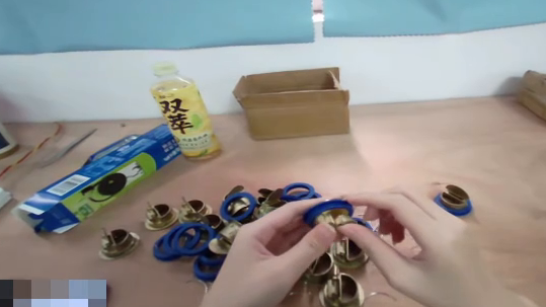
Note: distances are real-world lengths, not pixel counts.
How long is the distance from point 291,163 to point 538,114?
0.466 m

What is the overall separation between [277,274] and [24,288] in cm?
33.6

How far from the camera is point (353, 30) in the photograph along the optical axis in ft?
1.752

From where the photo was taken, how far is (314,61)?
0.584m

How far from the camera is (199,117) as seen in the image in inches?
19.39

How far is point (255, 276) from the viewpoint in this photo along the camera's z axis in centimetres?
24.3

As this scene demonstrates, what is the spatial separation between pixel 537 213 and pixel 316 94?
348mm

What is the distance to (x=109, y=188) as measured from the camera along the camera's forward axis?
19.49 inches

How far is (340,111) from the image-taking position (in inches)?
20.05

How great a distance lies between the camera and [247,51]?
59.7 cm

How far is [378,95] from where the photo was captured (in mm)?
610

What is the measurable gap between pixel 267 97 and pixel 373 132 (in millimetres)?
203

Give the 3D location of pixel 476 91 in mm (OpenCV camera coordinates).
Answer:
(421, -167, 586)

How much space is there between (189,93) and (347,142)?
270 mm

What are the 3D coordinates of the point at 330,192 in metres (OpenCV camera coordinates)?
(0.080, 0.069, 0.445)

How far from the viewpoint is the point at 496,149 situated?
1.489 ft

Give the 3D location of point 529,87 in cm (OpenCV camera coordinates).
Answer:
(48.3, -16.0, 51.8)

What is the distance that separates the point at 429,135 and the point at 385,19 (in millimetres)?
289
